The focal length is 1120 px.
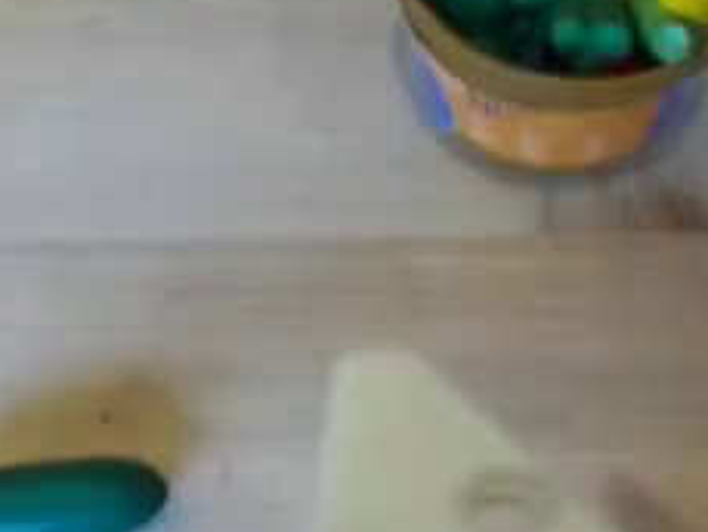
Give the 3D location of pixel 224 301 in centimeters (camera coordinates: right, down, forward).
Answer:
(-5.3, 1.4, 46.7)

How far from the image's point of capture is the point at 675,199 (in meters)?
0.472

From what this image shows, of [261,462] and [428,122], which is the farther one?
[428,122]

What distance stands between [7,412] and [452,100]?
8.43 inches

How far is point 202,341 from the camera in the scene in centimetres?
46.1

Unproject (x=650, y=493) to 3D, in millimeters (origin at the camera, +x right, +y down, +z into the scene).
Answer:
(115, 87, 428)

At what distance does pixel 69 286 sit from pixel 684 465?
258 mm

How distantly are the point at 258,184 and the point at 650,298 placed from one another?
0.172 m

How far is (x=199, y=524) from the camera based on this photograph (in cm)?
43.5

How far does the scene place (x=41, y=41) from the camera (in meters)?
0.514

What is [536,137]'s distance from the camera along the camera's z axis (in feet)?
1.396

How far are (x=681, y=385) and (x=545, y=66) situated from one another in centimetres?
13.8

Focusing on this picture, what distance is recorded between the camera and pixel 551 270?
1.520 feet

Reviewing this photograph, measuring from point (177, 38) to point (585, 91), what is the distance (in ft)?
0.688

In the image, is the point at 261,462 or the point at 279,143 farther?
the point at 279,143

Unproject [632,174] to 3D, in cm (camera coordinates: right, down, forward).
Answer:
(12.0, -3.9, 47.7)

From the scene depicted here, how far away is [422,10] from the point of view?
1.290 ft

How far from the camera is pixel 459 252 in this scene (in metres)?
0.468

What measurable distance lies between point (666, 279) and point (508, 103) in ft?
0.365

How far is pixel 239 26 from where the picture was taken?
0.513 meters
